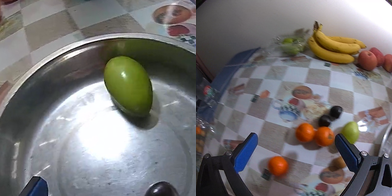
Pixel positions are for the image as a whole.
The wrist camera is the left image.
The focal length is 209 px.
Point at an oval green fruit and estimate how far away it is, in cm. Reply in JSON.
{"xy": [128, 86], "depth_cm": 16.2}
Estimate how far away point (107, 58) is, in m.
0.190
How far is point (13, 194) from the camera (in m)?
0.152
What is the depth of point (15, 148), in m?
0.168
